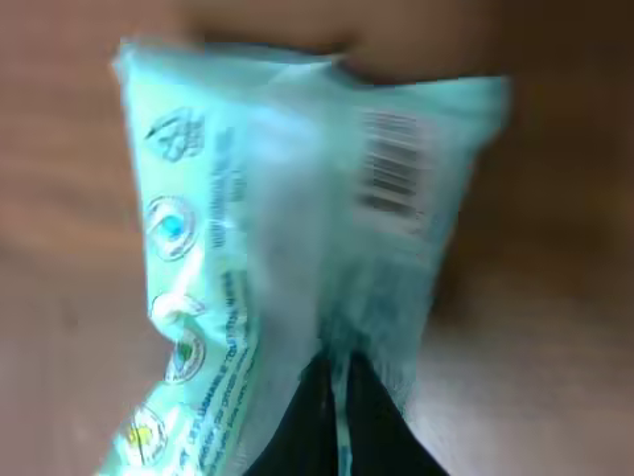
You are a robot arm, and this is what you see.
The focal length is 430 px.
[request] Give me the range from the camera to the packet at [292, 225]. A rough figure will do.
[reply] 11 cm
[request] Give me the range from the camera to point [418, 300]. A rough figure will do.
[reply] 11 cm
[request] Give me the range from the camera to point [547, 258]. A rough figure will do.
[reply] 11 cm
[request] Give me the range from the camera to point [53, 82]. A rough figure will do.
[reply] 13 cm
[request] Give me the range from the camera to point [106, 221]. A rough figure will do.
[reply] 13 cm
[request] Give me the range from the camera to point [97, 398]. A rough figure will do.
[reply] 13 cm
